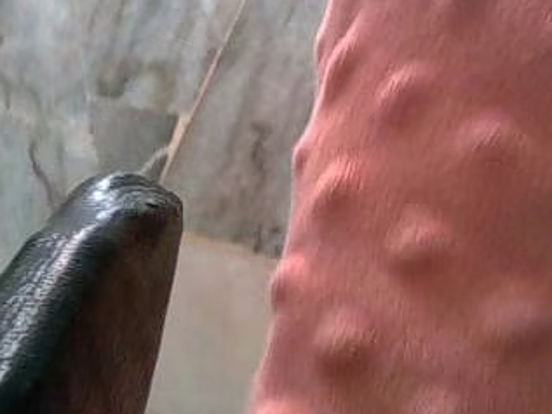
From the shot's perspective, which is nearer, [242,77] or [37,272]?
[37,272]

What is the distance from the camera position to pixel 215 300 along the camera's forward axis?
54.7 cm

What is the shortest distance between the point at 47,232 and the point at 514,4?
0.072 m

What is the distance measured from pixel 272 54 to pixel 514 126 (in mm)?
519

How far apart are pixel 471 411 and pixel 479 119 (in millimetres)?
40

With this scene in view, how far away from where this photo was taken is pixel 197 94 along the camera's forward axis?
2.032 ft

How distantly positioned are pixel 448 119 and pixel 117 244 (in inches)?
2.01

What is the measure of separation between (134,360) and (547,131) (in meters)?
0.063

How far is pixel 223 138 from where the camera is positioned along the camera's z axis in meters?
0.592

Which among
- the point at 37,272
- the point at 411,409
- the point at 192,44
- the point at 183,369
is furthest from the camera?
the point at 192,44

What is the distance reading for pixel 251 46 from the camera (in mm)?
614

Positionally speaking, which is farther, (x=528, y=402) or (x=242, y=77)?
(x=242, y=77)

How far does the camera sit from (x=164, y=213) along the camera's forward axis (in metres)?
0.098

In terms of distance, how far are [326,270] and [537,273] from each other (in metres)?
0.034

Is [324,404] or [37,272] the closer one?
[37,272]

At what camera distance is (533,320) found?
91 millimetres

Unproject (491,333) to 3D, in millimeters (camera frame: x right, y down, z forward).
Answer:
(29, 17, 94)

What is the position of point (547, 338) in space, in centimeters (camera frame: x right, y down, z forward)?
(3.6, 1.7, 9.0)

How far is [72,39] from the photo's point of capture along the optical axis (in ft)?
2.328

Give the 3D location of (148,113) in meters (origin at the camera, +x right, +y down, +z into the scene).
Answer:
(-0.109, -0.081, 0.635)

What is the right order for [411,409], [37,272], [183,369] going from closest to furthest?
[37,272] < [411,409] < [183,369]

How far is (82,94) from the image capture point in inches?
26.66

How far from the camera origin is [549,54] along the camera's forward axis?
9.8 cm
